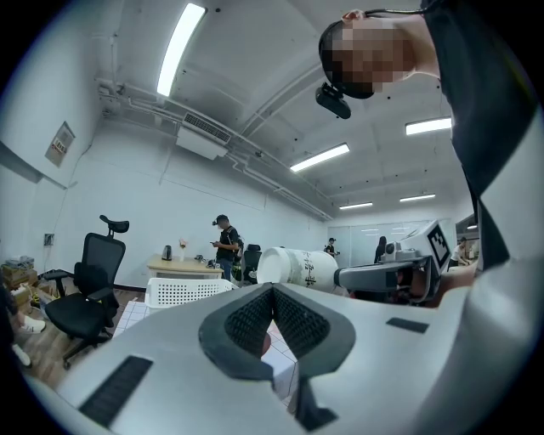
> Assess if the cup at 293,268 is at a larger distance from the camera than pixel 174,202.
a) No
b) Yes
a)
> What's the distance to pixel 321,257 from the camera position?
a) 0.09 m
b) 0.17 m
b)
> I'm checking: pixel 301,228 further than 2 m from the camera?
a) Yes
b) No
a)
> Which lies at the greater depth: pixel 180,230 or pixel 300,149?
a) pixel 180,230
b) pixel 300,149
b)
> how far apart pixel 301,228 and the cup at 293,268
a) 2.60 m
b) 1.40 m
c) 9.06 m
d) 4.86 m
d)
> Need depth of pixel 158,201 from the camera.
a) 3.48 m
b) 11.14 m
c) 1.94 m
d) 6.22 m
c)
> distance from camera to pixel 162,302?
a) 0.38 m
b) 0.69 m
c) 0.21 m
a)
